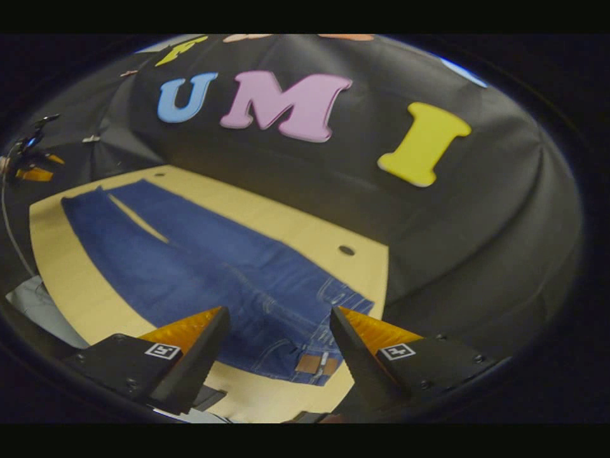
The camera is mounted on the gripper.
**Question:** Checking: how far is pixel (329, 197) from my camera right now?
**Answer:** 65.8 centimetres

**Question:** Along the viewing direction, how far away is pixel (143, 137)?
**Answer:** 51.1 centimetres

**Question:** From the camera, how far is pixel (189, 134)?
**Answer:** 60.0 centimetres

